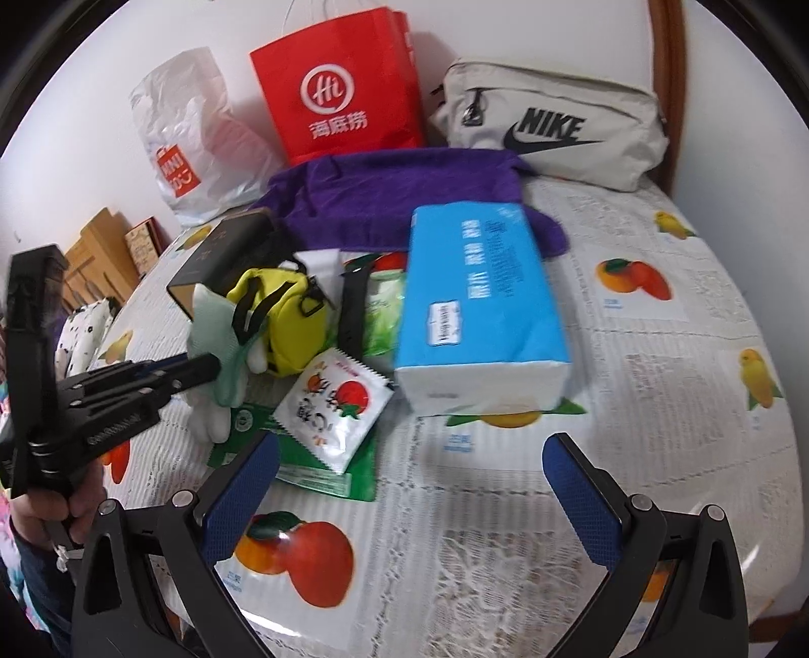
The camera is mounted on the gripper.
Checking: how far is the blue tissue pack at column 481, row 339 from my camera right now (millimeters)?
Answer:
Roughly 147 millimeters
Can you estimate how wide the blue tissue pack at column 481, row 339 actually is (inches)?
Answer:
Roughly 3 inches
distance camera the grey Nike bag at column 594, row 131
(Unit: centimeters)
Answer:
Roughly 29 centimeters
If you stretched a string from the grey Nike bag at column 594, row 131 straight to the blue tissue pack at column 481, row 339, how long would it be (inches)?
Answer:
Roughly 15 inches
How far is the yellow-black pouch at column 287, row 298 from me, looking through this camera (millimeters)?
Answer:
Roughly 187 millimeters
